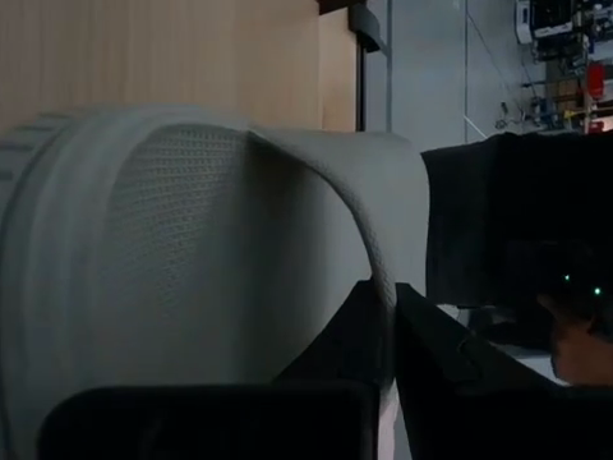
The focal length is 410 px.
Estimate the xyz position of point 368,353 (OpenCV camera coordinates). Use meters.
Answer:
(0.010, 0.020, 0.068)

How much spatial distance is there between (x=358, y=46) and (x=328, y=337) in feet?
1.248

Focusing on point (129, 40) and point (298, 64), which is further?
point (298, 64)

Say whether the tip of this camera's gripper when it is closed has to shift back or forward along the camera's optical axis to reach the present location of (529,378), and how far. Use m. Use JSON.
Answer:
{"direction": "back", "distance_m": 0.052}

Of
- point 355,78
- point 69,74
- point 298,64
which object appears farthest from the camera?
point 355,78

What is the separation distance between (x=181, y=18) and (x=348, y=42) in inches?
9.34

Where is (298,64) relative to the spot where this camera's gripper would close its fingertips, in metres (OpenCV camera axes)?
(-0.025, -0.117, 0.136)

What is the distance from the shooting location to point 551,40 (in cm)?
468.1

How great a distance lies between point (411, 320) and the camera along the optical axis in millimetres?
80

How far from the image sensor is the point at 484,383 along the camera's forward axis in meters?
0.055

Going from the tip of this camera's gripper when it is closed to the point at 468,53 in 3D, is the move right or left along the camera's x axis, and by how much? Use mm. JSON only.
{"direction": "right", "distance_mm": 1410}

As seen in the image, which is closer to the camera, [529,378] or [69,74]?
[529,378]

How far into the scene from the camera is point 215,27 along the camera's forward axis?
0.192m

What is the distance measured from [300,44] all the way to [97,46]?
0.127 metres

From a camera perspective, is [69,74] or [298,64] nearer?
[69,74]

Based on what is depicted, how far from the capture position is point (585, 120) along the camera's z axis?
14.384 ft

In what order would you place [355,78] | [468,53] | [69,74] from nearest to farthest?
[69,74] < [355,78] < [468,53]

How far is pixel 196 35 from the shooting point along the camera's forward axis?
0.183 m

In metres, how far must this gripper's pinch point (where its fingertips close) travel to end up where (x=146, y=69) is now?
0.128

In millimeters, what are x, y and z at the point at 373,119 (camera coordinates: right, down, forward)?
(356, -580, 2155)

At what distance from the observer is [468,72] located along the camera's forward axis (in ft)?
11.610

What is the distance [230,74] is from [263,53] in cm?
3.0

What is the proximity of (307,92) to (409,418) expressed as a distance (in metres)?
0.211

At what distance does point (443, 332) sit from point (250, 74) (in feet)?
0.580

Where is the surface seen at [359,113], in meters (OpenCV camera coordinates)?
(0.052, -0.113, 0.400)

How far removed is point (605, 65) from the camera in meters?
4.307

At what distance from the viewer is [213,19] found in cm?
19.1
